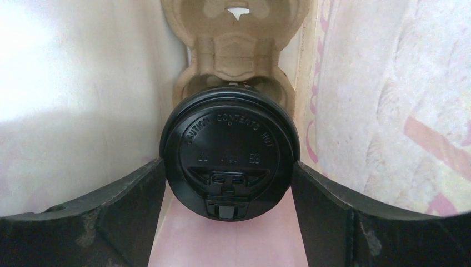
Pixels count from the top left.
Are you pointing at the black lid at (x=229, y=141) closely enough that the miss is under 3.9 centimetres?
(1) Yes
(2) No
(1) Yes
